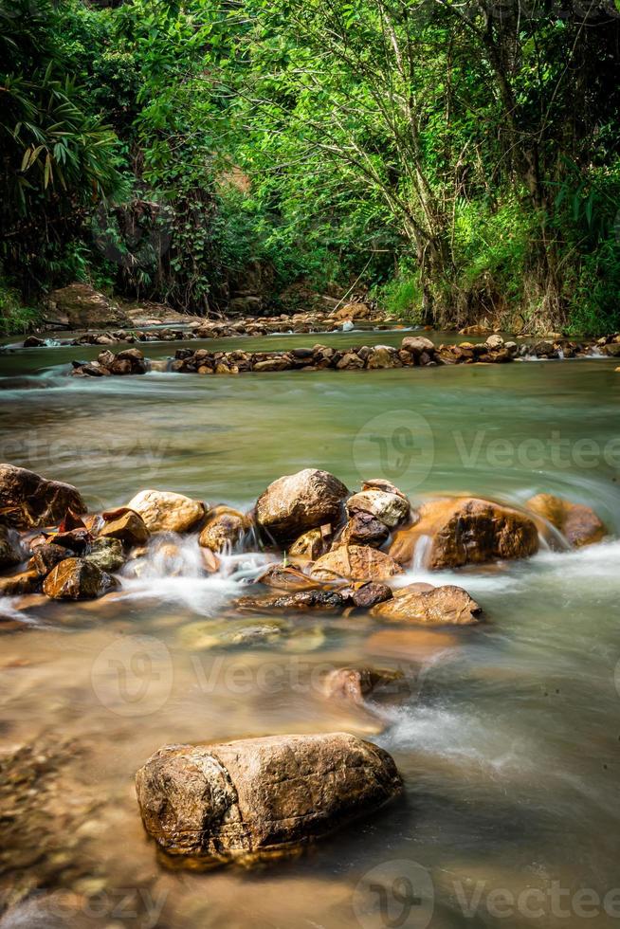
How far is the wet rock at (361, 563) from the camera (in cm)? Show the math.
Endpoints: (309, 569), (402, 569)
Physical size ≈ 36.4 cm
Size in the image = 402 - 309 = 93 px
Focal length ≈ 780 px
Depth = focal length * physical size / size in the image = 780 * 36.4 / 93 = 305.3 cm
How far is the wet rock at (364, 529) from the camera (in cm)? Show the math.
Endpoints: (339, 535), (389, 535)
Physical size ≈ 20.6 cm
Size in the image = 389 - 339 = 50 px
Depth = focal length * physical size / size in the image = 780 * 20.6 / 50 = 321.4 cm
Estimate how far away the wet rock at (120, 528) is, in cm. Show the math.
Endpoints: (102, 517), (149, 537)
Physical size ≈ 21.4 cm
Size in the image = sqrt((149 - 102)^2 + (537 - 517)^2) = 51 px
Depth = focal length * physical size / size in the image = 780 * 21.4 / 51 = 327.3 cm
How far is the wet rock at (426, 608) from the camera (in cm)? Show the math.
Endpoints: (370, 611), (482, 611)
Physical size ≈ 38.0 cm
Size in the image = 482 - 370 = 112 px
Depth = focal length * physical size / size in the image = 780 * 38.0 / 112 = 264.6 cm
